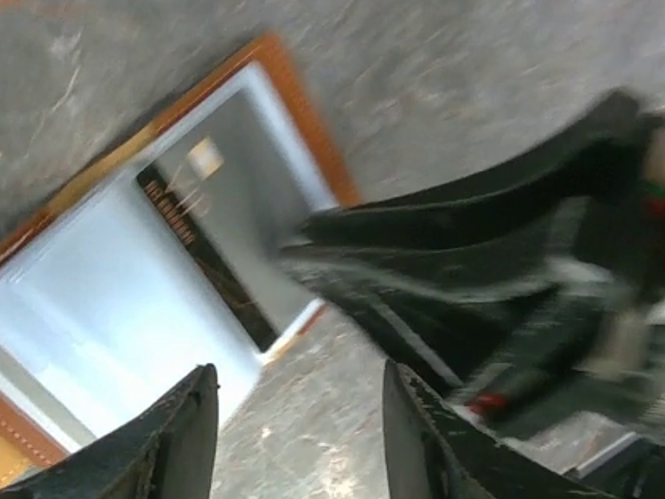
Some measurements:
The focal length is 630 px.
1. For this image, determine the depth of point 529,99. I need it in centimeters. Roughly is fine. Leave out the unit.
33
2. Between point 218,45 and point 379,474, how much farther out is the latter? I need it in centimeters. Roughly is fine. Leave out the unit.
8
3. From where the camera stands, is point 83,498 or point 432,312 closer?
point 83,498
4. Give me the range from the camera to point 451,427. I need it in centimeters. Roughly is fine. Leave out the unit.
10
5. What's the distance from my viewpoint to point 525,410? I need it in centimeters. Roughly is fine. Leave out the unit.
19
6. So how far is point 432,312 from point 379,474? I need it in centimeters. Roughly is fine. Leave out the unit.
14
